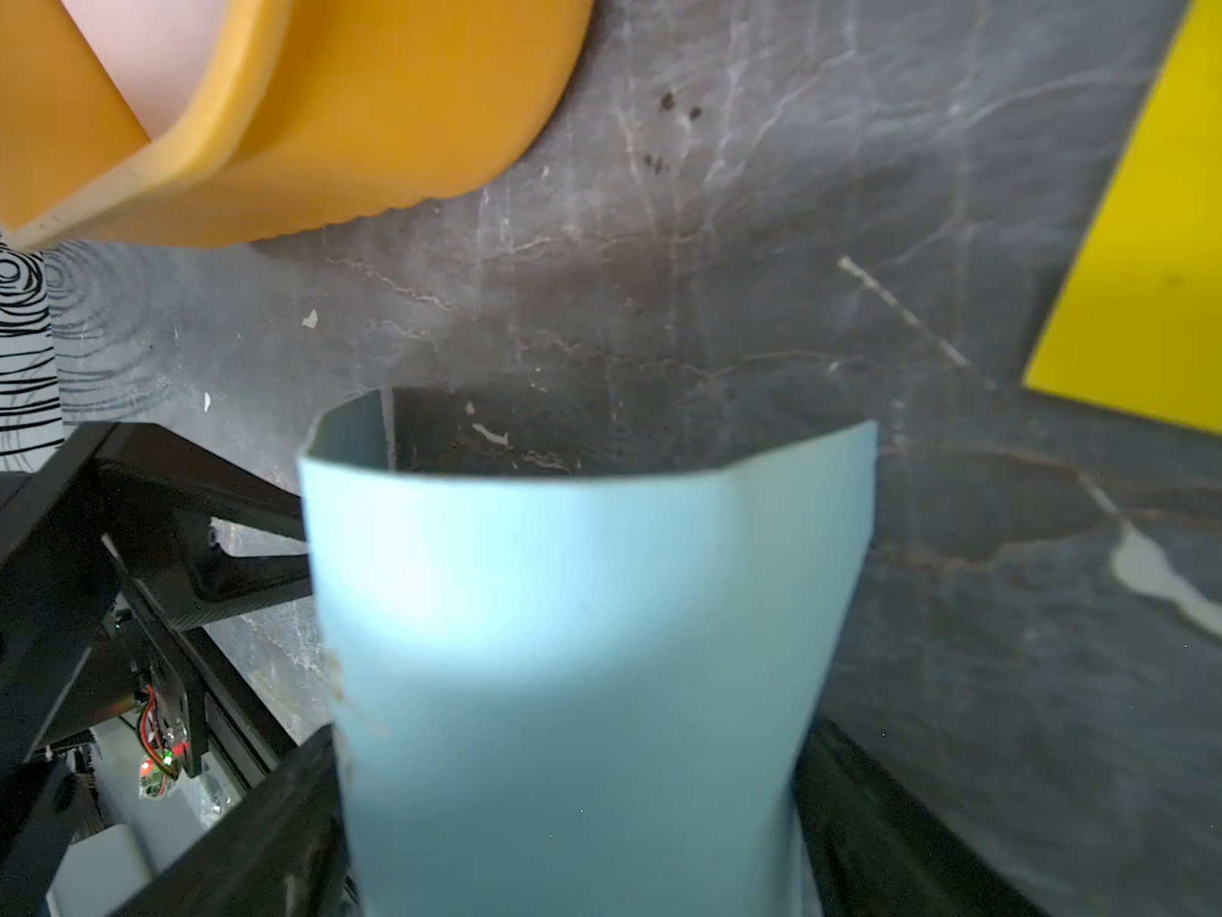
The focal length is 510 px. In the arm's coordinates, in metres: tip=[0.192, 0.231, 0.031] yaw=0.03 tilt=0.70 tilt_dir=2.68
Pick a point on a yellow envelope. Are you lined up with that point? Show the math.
Yellow envelope: pixel (1188, 326)
Spot straight below the gripper: (654, 680)
Error right in the image ≈ 0.072 m
Error up in the image ≈ 0.070 m
Image right, in the arm's axes = (cos(yaw), sin(yaw)) = (cos(0.03), sin(0.03)) = (1.000, 0.030)
Image up, in the arm's axes = (-sin(yaw), cos(yaw)) = (-0.030, 1.000)
Move = error right × image right + error up × image up = 0.072 × (1.000, 0.030) + 0.070 × (-0.030, 1.000) = (0.070, 0.072) m
New position = tip + move = (0.192, 0.231) + (0.070, 0.072) = (0.262, 0.303) m
Length of the move = √(0.070² + 0.072²) = 0.100 m
Lined up (within 0.02 m)? 0.100 ≥ 0.02, so no
